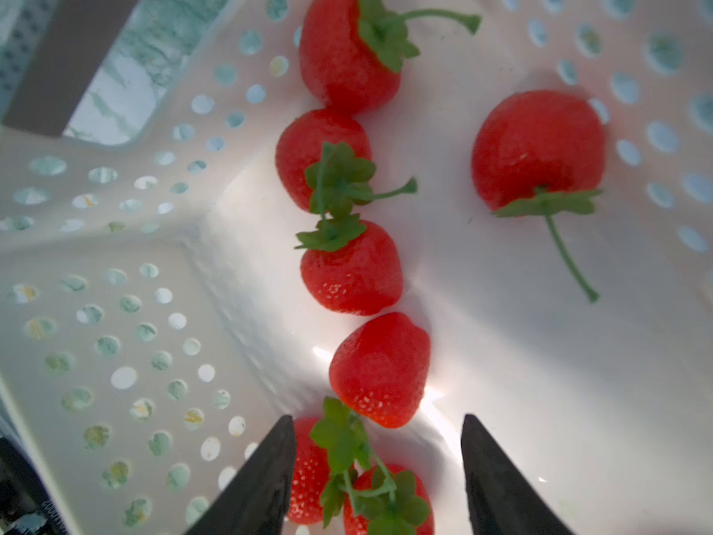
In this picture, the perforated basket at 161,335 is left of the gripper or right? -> Left.
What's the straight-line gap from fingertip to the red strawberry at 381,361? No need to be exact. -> 3 centimeters.
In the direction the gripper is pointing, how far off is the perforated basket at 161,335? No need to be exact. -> 6 centimeters.
